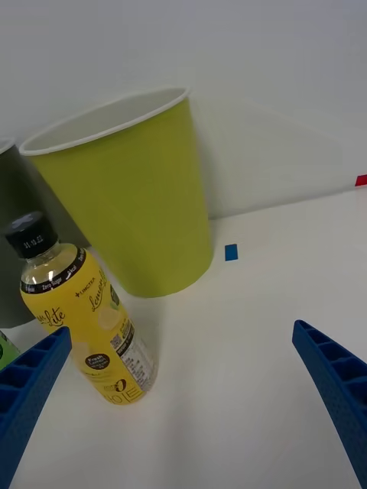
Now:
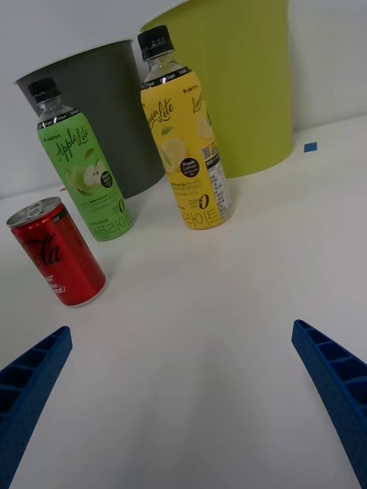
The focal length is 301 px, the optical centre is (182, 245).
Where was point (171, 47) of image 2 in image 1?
[53, 242]
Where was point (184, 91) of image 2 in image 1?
[77, 294]
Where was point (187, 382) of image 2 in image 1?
out of view
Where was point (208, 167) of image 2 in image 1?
[120, 354]
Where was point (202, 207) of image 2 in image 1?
[120, 390]
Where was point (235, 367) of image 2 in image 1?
out of view
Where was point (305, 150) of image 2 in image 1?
[226, 258]
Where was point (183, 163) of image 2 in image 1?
[89, 359]
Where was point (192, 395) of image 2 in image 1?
out of view
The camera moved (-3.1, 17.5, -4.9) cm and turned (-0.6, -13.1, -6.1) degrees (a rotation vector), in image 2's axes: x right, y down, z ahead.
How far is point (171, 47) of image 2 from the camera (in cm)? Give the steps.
Match in image 1: (53, 242)
Lens distortion: small
With the camera's turn undone = (53, 242) rotated by (0.6, 13.1, 6.1) degrees = (129, 230)
Parallax in y = 230 - 47 = 183 px
Pixels from centre = 230 - 245 = -15 px
Depth = (focal length · move down - pixels from centre · move ahead) / parallax = (301 · 17.5 - (-15) · (-4.9)) / 183 = (5267.5 - 73.5) / 183 = 5194 / 183 = 28.4 cm
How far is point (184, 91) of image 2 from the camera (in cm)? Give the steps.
Match in image 1: (77, 294)
Lens distortion: small
With the camera's turn undone = (77, 294) rotated by (0.6, 13.1, 6.1) degrees = (146, 281)
Parallax in y = 281 - 91 = 190 px
Pixels from centre = 281 - 245 = 36 px
Depth = (focal length · move down - pixels from centre · move ahead) / parallax = (301 · 17.5 - 36 · (-4.9)) / 190 = (5267.5 - (-176.4)) / 190 = 5443.9 / 190 = 28.7 cm
